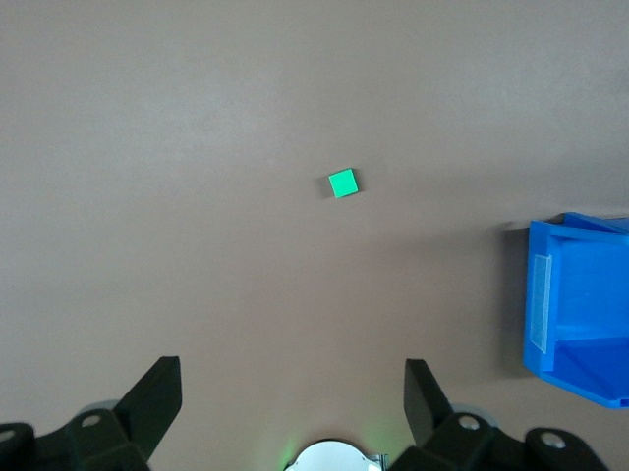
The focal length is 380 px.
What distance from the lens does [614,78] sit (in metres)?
0.55

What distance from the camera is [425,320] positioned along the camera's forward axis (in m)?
0.63

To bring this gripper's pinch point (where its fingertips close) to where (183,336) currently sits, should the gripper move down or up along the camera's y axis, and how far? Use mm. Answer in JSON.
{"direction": "down", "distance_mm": 103}

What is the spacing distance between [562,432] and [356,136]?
51.2 centimetres

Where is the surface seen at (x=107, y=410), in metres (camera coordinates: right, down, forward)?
(-0.062, 0.051, 0.112)

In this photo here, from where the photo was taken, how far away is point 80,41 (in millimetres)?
552

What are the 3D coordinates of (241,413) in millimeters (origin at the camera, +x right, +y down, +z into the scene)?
(-137, 313, 681)

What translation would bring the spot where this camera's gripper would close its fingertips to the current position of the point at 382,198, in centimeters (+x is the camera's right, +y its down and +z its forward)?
(11.1, -12.6, 42.4)

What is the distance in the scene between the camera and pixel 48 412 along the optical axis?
2.238 ft

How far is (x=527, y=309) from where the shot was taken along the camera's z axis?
2.007 feet

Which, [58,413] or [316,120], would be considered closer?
[316,120]

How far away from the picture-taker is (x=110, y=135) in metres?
0.58

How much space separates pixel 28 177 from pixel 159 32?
1.012 ft

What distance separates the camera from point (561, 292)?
2.032ft

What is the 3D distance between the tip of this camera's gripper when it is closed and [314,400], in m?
0.55

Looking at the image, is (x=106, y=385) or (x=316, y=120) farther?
(x=106, y=385)

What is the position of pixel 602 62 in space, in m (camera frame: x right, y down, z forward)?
(0.409, -0.255, 0.543)

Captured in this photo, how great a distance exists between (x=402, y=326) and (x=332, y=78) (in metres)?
0.41

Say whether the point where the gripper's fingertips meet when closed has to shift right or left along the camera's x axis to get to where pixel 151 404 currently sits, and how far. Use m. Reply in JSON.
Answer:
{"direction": "left", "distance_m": 0.045}

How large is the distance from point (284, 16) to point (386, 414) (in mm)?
664

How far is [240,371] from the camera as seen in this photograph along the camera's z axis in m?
0.66

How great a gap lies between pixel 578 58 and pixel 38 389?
3.374 ft

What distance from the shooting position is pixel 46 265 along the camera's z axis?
2.052ft

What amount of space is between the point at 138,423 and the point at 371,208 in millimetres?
505

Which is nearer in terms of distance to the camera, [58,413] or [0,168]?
[0,168]
